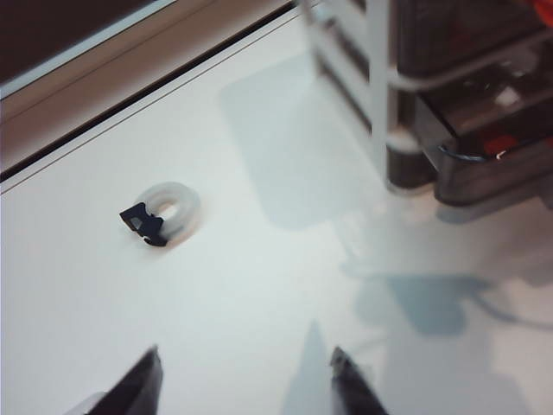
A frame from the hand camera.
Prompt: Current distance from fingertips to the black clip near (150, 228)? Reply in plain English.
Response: I'd put it at 22.2 centimeters.

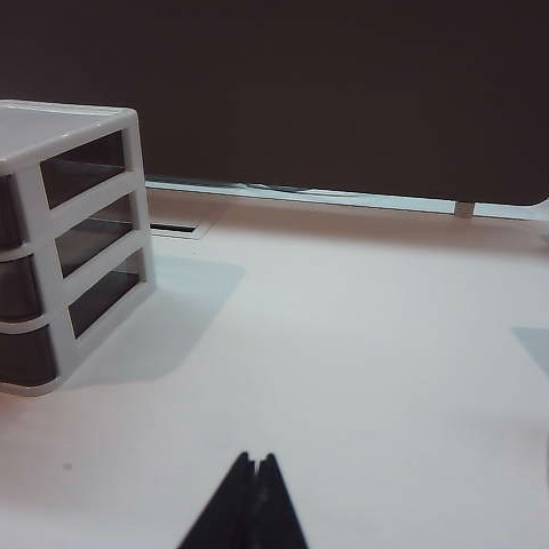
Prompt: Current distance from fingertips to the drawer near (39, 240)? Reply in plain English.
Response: I'd put it at 27.7 centimeters.

